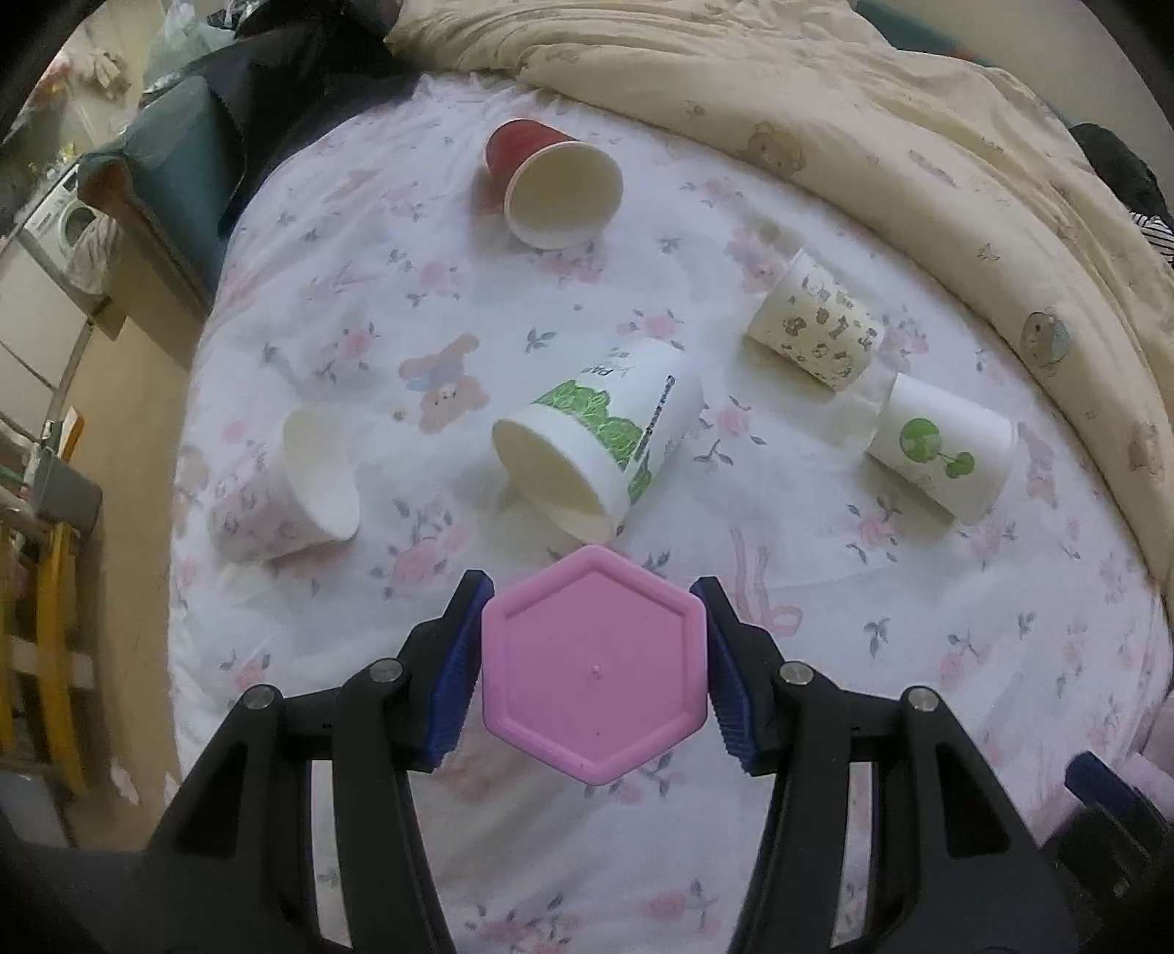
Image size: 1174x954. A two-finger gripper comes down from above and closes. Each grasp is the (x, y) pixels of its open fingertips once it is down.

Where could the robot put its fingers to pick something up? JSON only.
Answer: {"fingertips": [[296, 559], [307, 406]]}

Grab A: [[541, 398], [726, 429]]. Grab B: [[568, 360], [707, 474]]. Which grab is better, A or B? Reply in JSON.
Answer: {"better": "B", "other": "slips"}

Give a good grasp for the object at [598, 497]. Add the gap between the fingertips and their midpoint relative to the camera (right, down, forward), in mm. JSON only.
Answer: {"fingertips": [[546, 388], [674, 494]], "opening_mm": 77, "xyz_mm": [8, -15, 198]}

